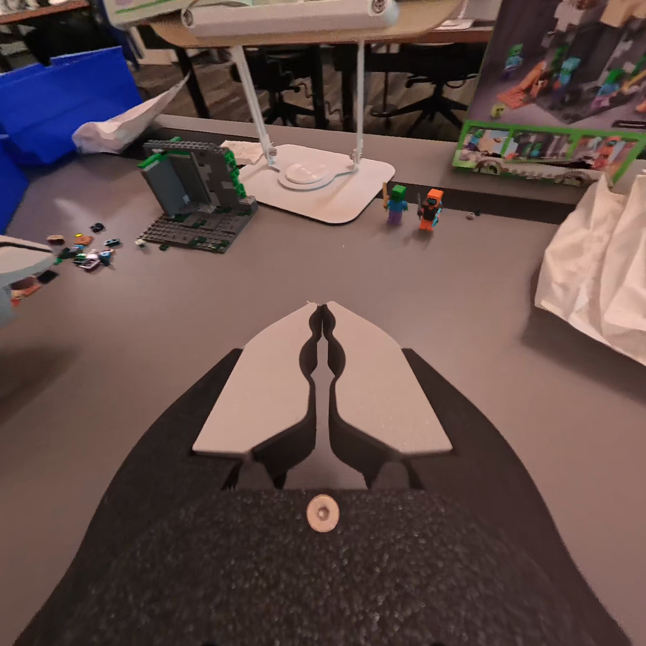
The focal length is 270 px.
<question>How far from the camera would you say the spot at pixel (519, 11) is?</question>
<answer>27.1 centimetres</answer>
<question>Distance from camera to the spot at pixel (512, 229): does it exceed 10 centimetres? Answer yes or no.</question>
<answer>yes</answer>
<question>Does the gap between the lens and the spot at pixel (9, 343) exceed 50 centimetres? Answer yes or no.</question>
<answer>no</answer>
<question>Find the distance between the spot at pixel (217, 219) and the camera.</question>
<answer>35.3 centimetres</answer>
